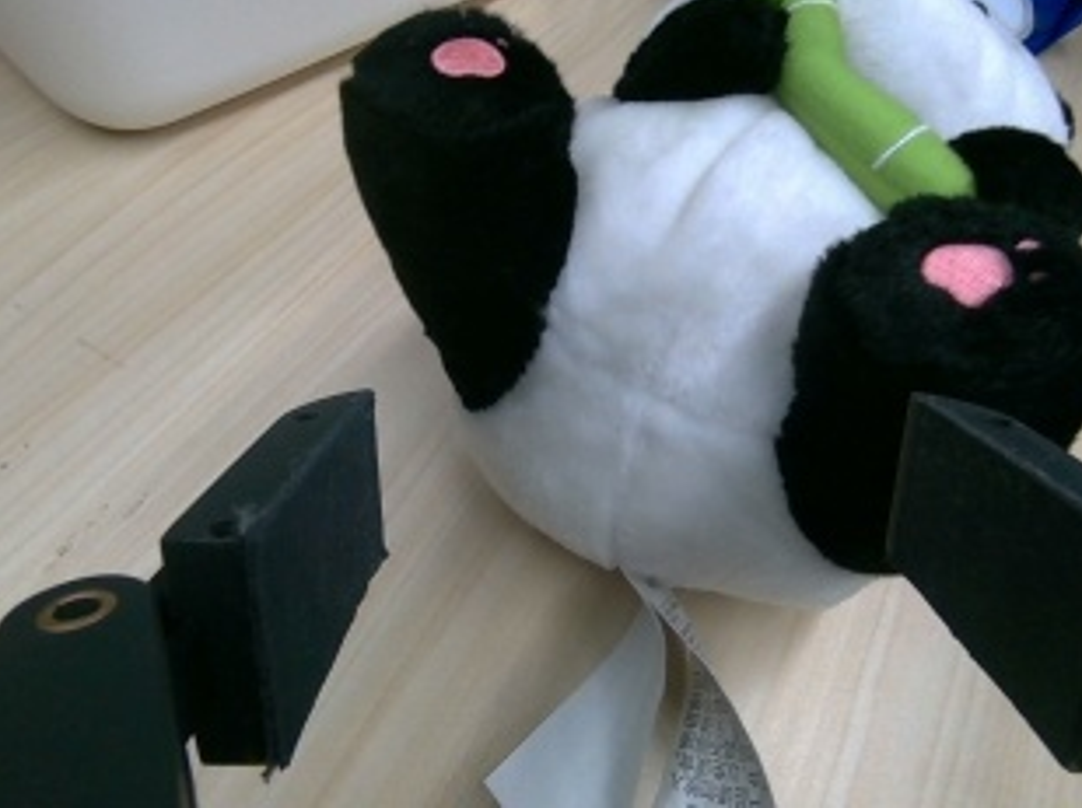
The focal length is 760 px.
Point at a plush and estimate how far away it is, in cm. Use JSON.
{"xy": [698, 295], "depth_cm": 15.6}
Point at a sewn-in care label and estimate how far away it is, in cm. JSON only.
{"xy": [572, 764], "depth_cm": 18.9}
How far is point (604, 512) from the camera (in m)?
0.171
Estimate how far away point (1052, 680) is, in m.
0.075
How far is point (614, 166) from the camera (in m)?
0.164
